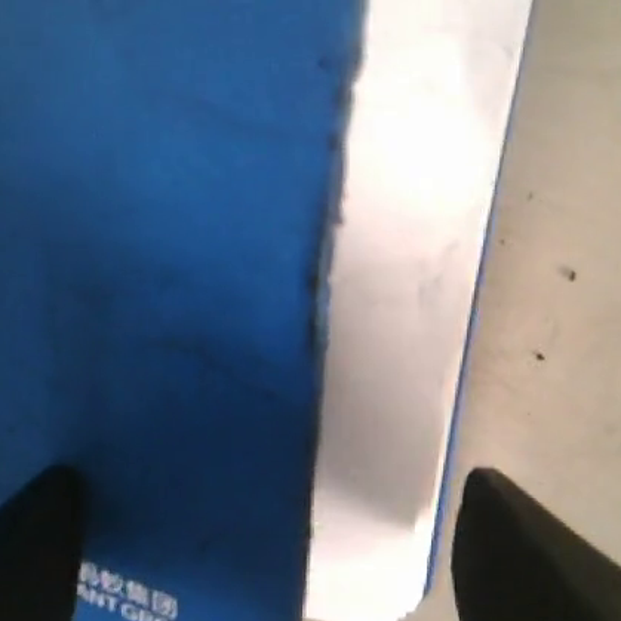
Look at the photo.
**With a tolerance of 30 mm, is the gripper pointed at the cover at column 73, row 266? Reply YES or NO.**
NO

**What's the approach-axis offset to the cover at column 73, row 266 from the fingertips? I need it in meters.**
Around 0.006 m forward.

